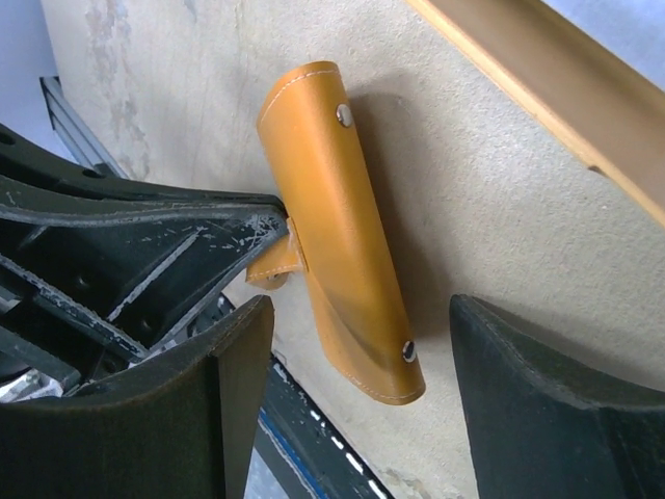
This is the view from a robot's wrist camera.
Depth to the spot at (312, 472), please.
29 cm.
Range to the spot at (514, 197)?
12 cm.
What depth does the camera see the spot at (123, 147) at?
40 cm.
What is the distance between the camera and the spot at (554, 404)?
7 cm.
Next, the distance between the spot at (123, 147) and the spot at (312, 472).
31 cm.
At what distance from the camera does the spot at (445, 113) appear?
13 cm.
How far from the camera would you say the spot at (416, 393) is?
15 cm.
